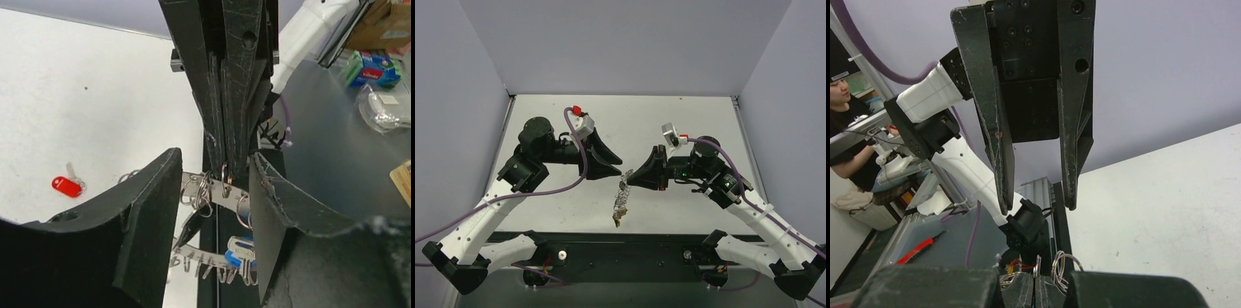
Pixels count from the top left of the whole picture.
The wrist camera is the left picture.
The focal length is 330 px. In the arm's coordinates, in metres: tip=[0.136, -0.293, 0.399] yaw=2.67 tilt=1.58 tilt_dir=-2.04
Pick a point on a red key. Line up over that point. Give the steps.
Red key: pixel (66, 185)
Spot straight below the gripper: (155, 306)
Offset right in the picture ≈ -0.161 m
Offset up in the picture ≈ 0.153 m
Picture right, in the arm's axes = (cos(yaw), sin(yaw)) = (cos(2.67), sin(2.67)) = (-0.891, 0.454)
Picture up, in the arm's axes = (-sin(yaw), cos(yaw)) = (-0.454, -0.891)
Move = offset right × picture right + offset up × picture up = -0.161 × (-0.891, 0.454) + 0.153 × (-0.454, -0.891) = (0.074, -0.209) m
Goal = tip + move = (0.136, -0.293) + (0.074, -0.209) = (0.210, -0.502) m
Distance to move = √(0.074² + (-0.209)²) = 0.222 m
Lined up before the move (within 0.02 m)? 0.222 ≥ 0.02, so no
